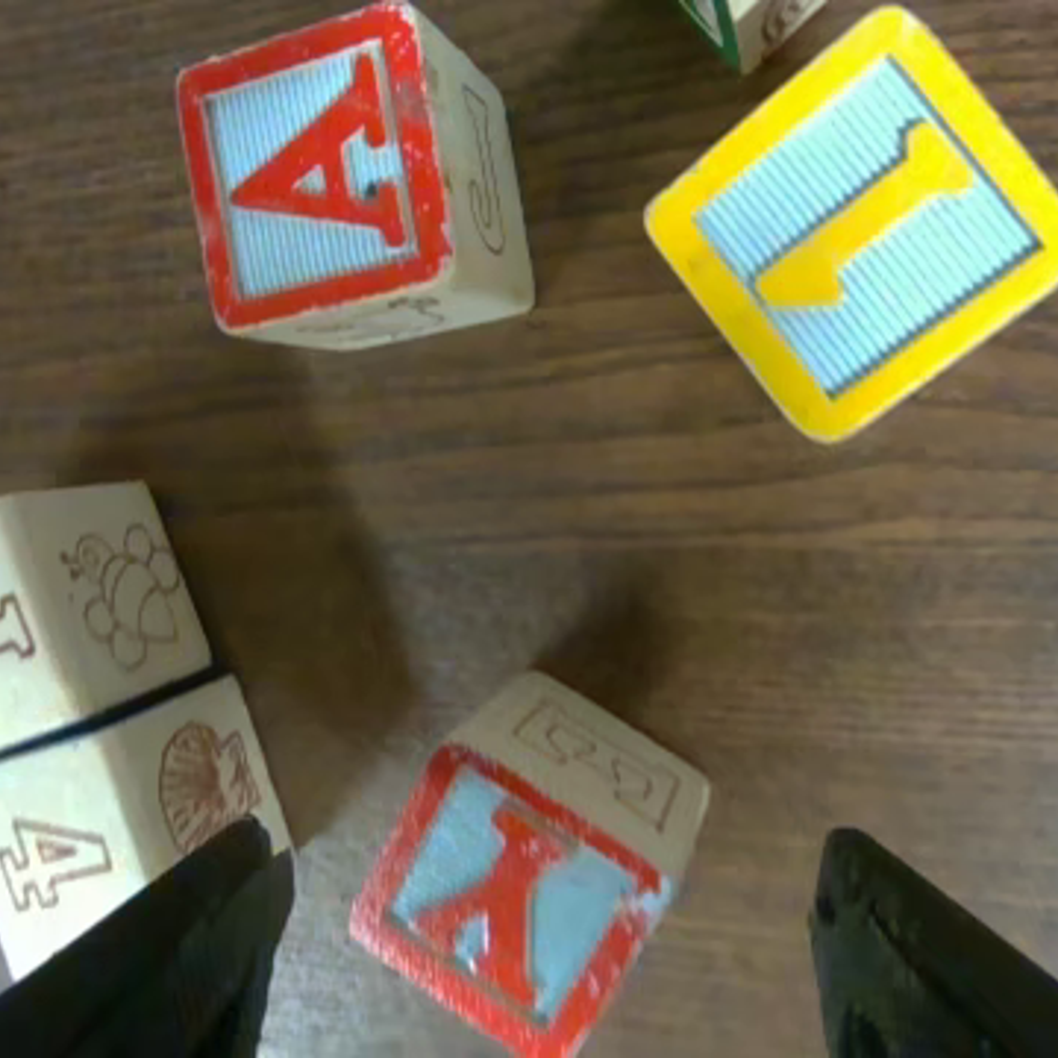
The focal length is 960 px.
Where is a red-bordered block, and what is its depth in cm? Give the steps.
Location: (506, 909)
Endpoints: (396, 835), (620, 981)
Span in the image = sqrt((620 - 396)^2 + (981 - 835)^2) = 267 px
Real span: about 2.9 cm
Depth = focal length * real span / span in the image = 960 * 2.9 / 267 = 10.4 cm
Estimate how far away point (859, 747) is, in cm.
12.4
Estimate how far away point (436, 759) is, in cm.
10.7
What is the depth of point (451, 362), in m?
0.13
